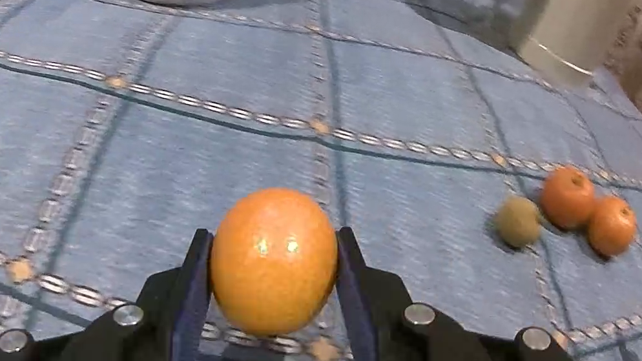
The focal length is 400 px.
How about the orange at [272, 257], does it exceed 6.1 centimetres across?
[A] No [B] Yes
[A]

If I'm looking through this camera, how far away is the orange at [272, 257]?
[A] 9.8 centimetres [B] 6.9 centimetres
[A]

